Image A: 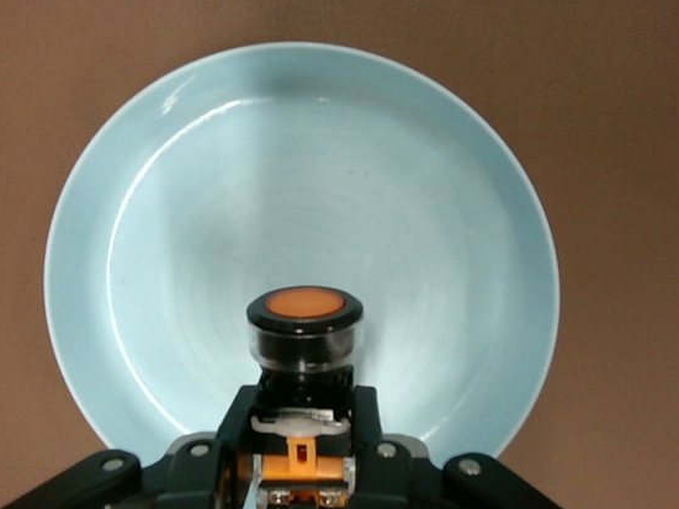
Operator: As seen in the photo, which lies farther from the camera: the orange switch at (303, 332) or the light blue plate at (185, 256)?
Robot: the light blue plate
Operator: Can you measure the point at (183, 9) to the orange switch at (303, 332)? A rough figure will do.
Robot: 5 in
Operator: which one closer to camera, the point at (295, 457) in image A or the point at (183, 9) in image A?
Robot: the point at (295, 457) in image A
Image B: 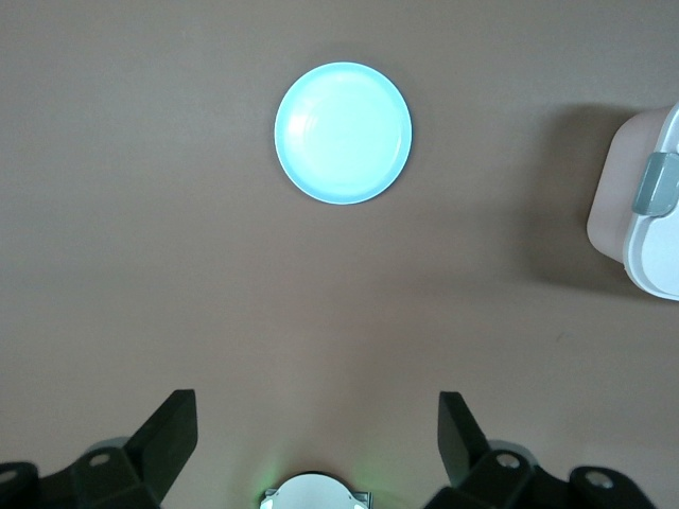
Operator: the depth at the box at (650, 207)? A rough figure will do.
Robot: 17 in
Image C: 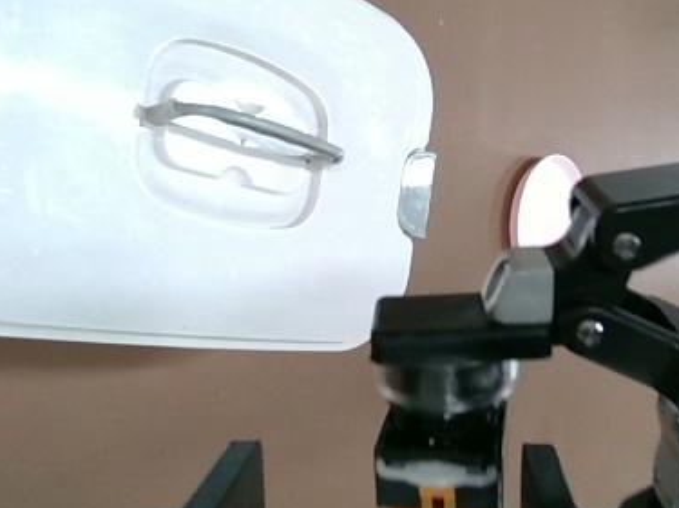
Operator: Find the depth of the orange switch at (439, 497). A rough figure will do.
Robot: 6 in
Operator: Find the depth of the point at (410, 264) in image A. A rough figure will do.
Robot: 7 in
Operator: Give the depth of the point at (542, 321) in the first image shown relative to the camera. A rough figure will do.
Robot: 7 in
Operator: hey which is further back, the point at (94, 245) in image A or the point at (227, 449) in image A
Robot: the point at (94, 245) in image A
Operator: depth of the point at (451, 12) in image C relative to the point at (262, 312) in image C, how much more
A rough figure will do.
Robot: 13 in
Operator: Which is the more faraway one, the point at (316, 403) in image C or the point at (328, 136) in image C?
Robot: the point at (316, 403) in image C
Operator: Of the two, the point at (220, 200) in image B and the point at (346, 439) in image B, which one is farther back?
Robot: the point at (346, 439) in image B
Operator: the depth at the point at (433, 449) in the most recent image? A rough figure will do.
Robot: 6 in
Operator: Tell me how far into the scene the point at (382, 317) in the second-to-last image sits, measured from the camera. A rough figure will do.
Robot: 25 in
